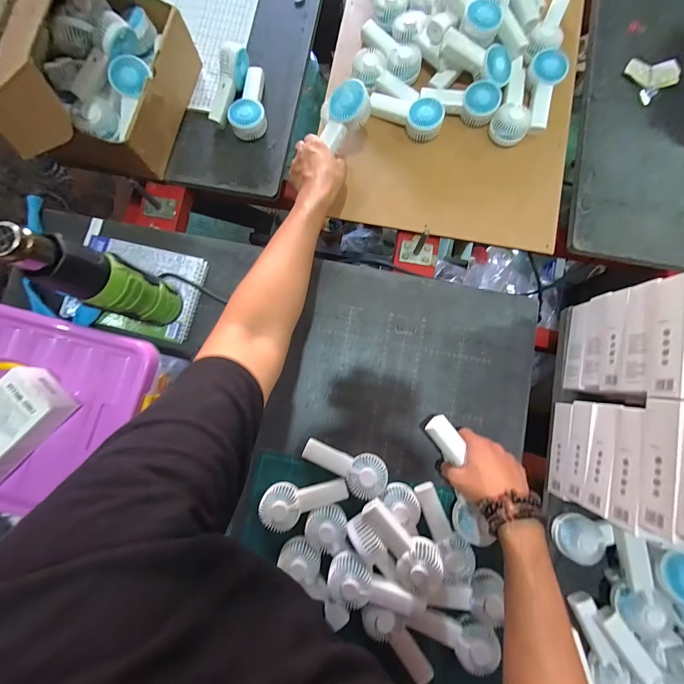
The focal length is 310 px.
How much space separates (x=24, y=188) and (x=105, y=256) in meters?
1.01

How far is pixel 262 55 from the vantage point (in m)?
0.62

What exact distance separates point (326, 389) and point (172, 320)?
0.959ft

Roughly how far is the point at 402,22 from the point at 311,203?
1.528 ft

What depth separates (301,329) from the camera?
1.825 ft

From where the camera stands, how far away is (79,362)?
0.41 metres

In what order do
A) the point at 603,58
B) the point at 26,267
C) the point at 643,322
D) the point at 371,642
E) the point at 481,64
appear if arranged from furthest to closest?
the point at 603,58, the point at 481,64, the point at 371,642, the point at 643,322, the point at 26,267

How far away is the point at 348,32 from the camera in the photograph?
62.2 centimetres

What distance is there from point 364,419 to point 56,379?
0.43 m

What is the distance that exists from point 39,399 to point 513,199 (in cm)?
79.0

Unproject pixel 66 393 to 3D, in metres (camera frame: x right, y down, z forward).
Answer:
(-0.342, 0.064, 0.390)

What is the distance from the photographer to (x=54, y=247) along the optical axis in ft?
1.08

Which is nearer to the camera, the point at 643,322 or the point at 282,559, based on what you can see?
the point at 643,322

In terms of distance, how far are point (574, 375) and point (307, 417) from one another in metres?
0.45

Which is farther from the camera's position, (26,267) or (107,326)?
(107,326)

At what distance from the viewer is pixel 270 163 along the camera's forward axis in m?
0.60

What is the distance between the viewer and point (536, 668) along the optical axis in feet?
1.03

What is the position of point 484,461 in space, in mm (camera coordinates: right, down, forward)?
(190, 158, 419)

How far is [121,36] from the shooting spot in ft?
1.65

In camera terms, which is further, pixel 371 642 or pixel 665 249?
pixel 665 249

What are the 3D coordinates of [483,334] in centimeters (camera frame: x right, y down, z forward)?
(25.1, -1.3, 55.7)

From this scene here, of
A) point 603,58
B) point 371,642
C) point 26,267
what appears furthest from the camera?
point 603,58

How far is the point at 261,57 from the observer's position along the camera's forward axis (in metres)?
0.62
